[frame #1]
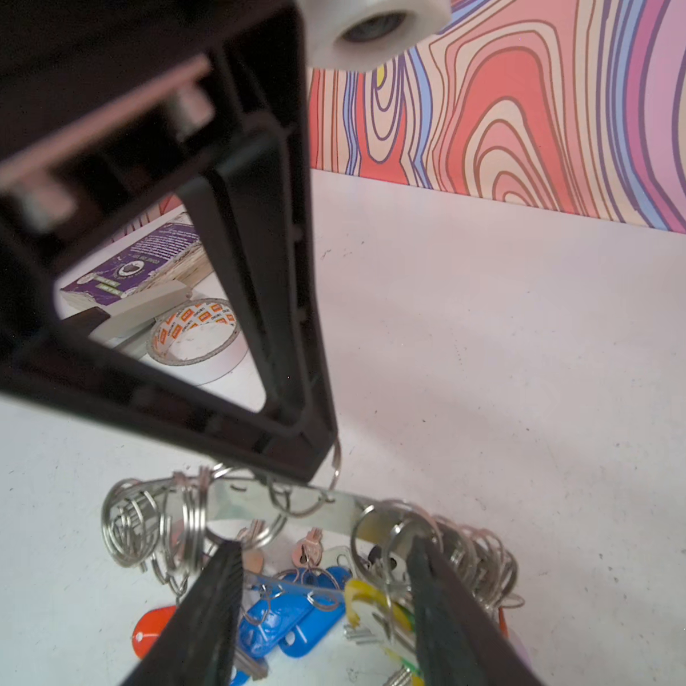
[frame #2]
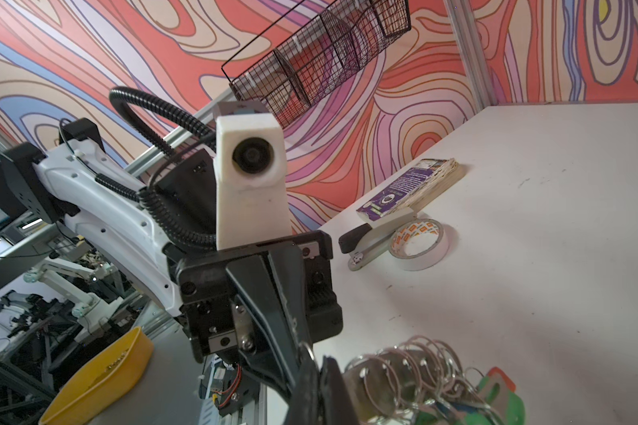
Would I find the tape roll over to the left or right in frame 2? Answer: Right
